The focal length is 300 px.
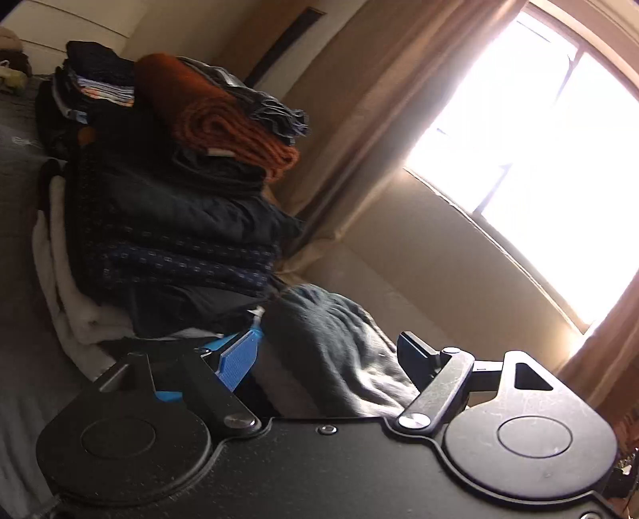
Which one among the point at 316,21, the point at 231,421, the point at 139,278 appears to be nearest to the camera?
the point at 231,421

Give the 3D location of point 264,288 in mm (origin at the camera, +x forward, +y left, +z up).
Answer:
(308, 67, -24)

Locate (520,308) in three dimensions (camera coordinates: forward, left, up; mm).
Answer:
(1003, -761, -172)

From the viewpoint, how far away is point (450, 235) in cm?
107.1

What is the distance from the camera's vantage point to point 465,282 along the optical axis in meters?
1.06

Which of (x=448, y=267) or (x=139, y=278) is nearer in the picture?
(x=139, y=278)

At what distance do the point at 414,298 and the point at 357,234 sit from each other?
1.075ft

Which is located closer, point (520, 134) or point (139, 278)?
point (139, 278)

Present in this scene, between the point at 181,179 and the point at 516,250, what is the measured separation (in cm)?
118.1

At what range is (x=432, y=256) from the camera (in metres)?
1.09

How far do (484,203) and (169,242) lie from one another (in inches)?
45.37

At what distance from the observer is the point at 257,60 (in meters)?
1.19

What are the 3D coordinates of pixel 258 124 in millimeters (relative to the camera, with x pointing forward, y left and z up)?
(290, 74, 150)

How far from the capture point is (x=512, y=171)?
1.01 metres

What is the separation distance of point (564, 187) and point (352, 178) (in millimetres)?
915

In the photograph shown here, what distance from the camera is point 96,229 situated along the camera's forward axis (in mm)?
204

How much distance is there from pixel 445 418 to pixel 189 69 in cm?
37.3

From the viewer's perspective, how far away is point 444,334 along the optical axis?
1.10 m

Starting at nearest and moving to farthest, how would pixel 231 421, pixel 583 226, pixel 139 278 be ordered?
pixel 231 421
pixel 139 278
pixel 583 226

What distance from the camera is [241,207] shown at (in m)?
0.31

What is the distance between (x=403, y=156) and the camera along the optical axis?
1001 millimetres

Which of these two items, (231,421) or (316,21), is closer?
(231,421)

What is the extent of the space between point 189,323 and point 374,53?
3.919 feet
